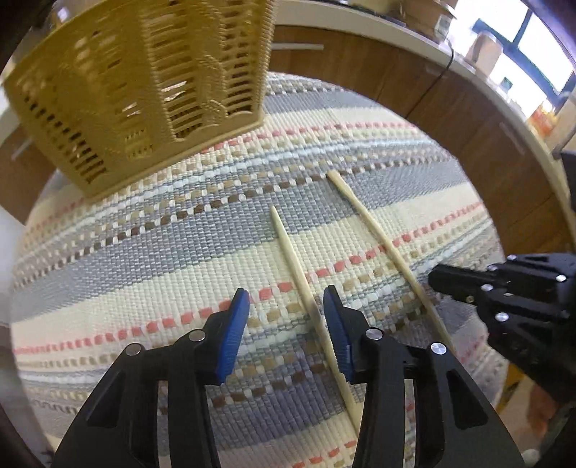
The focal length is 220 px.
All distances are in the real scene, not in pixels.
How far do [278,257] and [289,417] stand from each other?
0.10 metres

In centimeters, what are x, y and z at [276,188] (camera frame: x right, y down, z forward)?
(-0.8, -3.7, 15.9)

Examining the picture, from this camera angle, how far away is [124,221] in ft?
0.44

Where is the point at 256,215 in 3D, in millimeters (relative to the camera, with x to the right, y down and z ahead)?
(-21, -16, 150)

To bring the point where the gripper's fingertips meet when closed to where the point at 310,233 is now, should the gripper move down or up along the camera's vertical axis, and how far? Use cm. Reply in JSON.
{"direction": "up", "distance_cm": 3.9}

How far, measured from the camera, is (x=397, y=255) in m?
0.15

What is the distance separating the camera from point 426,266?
0.15 meters

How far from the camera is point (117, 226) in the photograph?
0.435ft

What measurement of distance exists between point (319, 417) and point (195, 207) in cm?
16.3

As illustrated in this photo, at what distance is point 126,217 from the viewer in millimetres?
136

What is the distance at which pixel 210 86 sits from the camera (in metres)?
0.12

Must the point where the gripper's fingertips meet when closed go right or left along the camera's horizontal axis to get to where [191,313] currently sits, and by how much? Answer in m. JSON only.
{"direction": "left", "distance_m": 0.058}

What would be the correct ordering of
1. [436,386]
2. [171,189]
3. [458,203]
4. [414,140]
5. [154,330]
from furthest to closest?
[414,140] → [458,203] → [171,189] → [154,330] → [436,386]

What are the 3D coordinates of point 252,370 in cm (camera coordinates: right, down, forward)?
(-2.1, 7.7, 11.3)

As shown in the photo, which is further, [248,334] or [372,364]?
[248,334]

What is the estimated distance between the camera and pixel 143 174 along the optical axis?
5.82 inches

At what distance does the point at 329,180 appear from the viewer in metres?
0.17

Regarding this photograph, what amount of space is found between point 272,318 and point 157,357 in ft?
0.24

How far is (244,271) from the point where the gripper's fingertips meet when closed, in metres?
0.03

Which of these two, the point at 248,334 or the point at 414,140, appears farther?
the point at 414,140

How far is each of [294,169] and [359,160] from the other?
0.207ft

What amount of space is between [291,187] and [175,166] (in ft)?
0.32

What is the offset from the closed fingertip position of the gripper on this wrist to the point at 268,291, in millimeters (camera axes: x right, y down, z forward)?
(-12, -3, 1)

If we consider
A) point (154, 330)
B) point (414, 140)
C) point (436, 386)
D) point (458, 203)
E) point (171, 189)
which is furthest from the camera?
point (414, 140)

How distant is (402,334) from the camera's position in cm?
13.1

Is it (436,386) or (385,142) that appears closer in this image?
(436,386)

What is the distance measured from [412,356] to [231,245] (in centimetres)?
11.8
